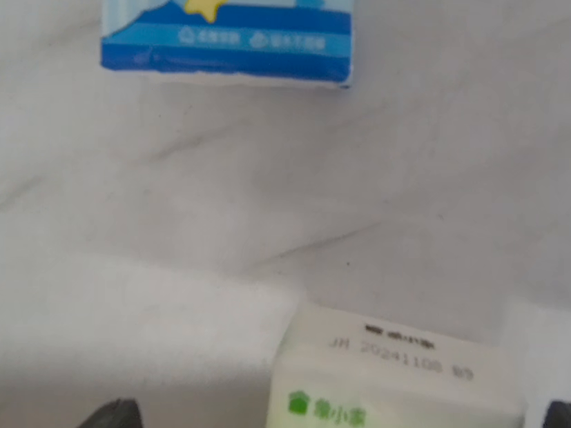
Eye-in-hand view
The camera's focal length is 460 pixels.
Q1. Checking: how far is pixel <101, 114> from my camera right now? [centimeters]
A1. Roughly 12.7 centimeters.

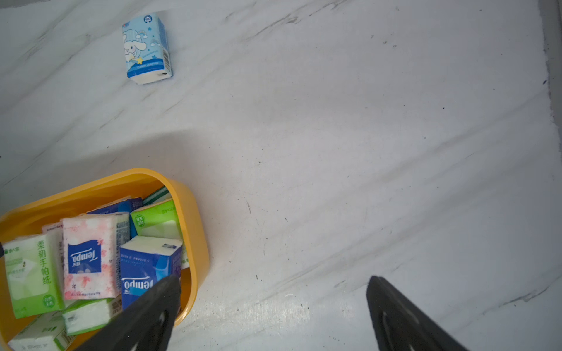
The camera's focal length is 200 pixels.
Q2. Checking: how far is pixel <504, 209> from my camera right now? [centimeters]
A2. Roughly 24.4 centimeters.

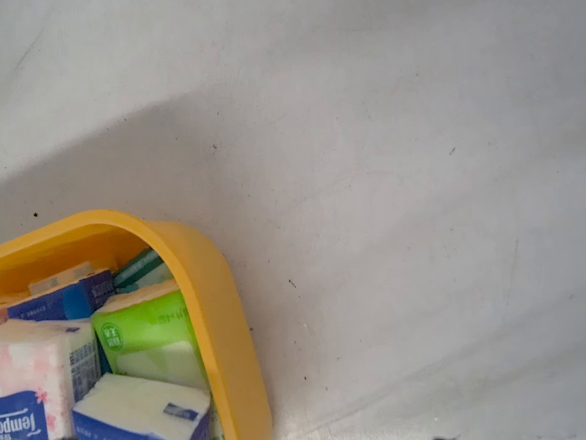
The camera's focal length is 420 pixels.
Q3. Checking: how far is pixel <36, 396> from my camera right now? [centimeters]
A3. Roughly 16.7 centimeters.

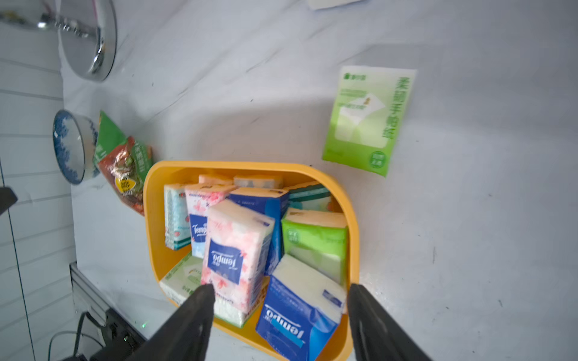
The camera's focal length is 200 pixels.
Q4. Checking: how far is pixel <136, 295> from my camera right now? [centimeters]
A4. Roughly 42.1 centimeters.

